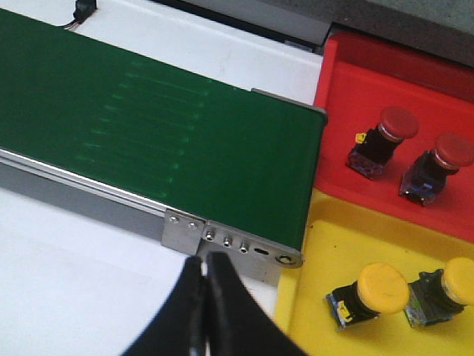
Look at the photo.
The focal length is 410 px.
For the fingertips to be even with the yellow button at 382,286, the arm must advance 154 millimeters.
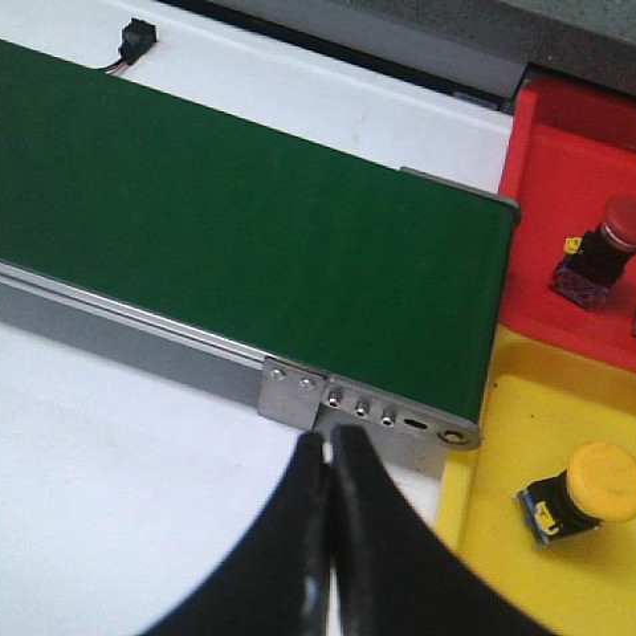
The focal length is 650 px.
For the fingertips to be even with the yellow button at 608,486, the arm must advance 152 millimeters.
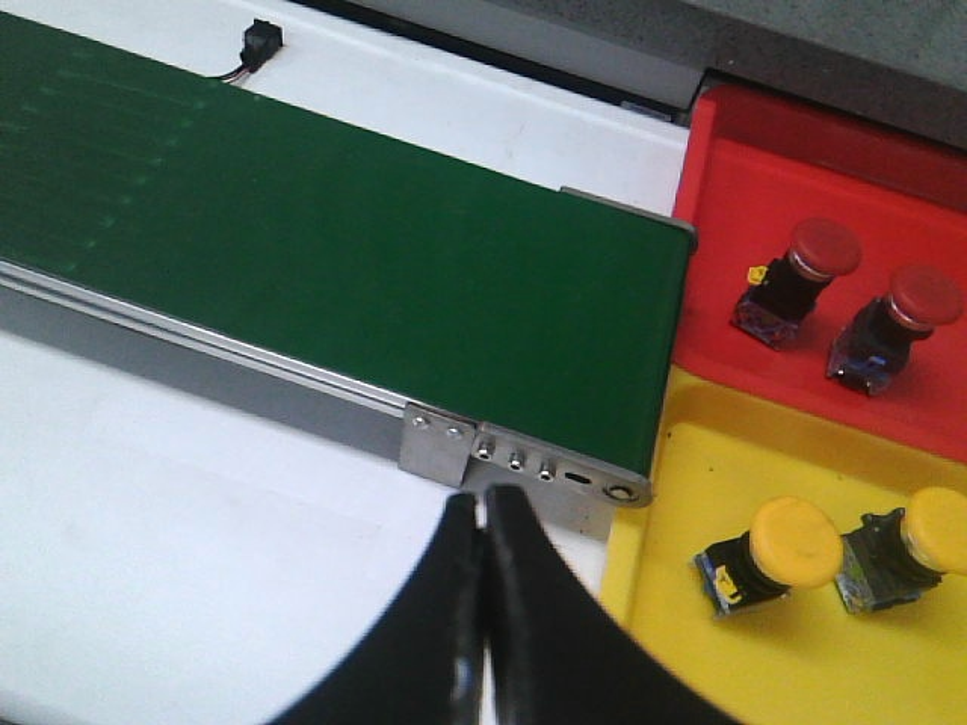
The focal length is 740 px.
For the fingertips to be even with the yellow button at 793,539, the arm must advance 161 millimeters.
